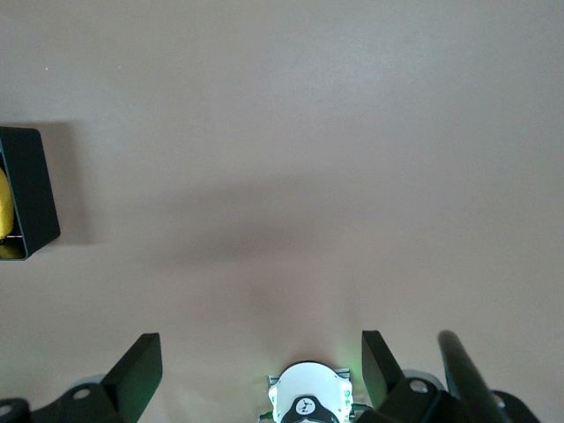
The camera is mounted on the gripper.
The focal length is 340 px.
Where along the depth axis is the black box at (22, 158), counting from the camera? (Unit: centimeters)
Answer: 59.1
